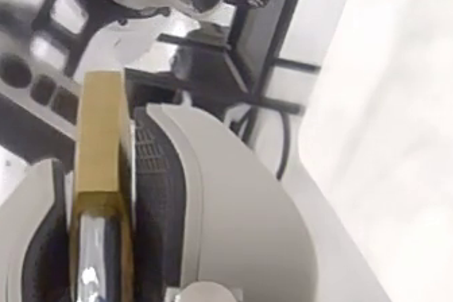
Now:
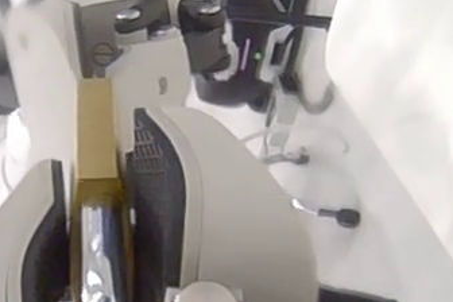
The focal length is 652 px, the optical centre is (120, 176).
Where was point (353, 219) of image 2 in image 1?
hidden
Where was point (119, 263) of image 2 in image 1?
moved
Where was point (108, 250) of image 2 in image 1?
moved
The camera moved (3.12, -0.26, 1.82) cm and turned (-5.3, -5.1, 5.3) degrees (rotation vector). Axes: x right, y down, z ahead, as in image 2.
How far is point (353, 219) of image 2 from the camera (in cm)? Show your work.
In image 1: hidden, so can't triangulate
Depth ≈ 194.9 cm
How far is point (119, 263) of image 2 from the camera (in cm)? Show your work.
In image 1: it moved, so can't triangulate
Depth ≈ 12.0 cm
